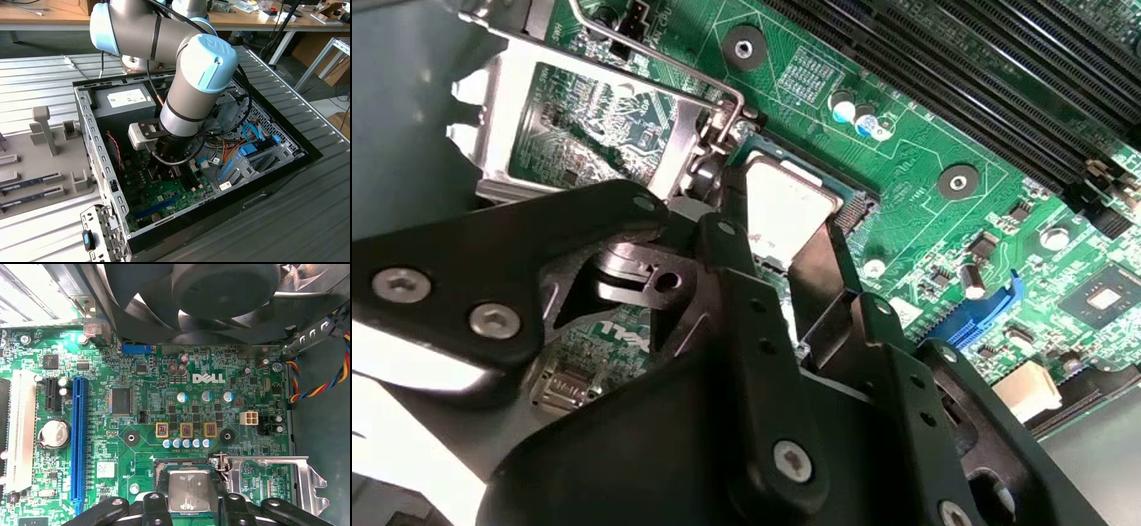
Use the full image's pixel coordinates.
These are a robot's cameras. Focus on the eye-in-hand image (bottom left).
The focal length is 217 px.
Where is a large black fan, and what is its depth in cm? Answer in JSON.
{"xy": [218, 297], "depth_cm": 7.7}
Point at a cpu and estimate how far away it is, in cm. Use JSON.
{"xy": [188, 490], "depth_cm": 13.9}
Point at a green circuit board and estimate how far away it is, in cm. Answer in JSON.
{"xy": [137, 422], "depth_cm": 16.8}
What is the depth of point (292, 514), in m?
0.093
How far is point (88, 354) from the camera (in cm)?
17.3
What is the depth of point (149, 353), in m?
0.173
